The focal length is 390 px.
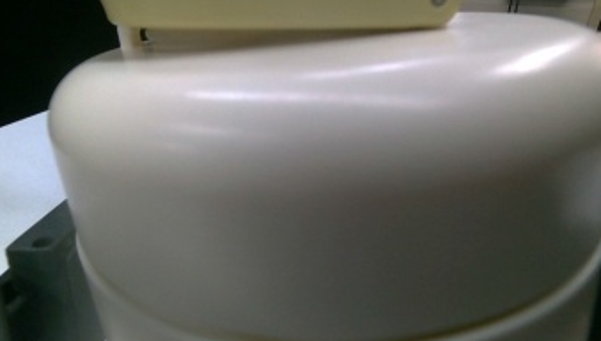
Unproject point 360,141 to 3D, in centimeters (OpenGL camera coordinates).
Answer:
(0.7, 0.3, -4.2)

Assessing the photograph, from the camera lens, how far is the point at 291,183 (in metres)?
0.043

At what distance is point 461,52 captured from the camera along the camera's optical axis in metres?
0.049

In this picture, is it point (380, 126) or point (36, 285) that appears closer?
point (380, 126)

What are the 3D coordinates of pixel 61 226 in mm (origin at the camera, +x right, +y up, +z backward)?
(-43, -10, -67)

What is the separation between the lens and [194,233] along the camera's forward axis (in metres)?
0.047

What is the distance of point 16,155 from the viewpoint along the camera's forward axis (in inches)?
13.22

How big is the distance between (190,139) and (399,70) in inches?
1.03

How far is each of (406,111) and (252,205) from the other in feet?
0.066

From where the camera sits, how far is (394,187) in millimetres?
43

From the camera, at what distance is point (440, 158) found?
4.3cm

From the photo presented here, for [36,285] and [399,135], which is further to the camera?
[36,285]

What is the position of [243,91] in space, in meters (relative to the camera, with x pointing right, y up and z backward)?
(-0.007, 0.009, -0.046)

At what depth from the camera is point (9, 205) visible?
10.70 inches

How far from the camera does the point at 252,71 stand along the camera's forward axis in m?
0.048

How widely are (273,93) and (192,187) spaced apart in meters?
0.014

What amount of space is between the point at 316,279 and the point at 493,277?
2.4 cm

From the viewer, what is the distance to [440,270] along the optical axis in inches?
1.91
